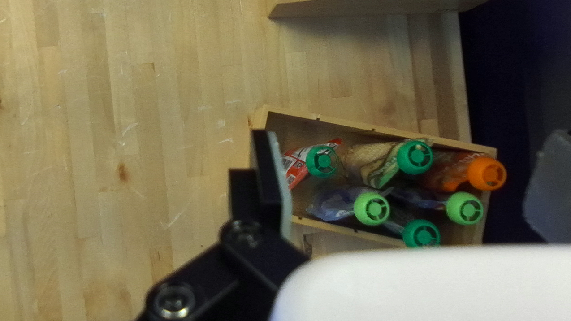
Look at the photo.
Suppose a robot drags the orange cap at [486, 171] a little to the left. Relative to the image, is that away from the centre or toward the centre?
Toward the centre
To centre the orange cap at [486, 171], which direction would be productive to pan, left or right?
Right
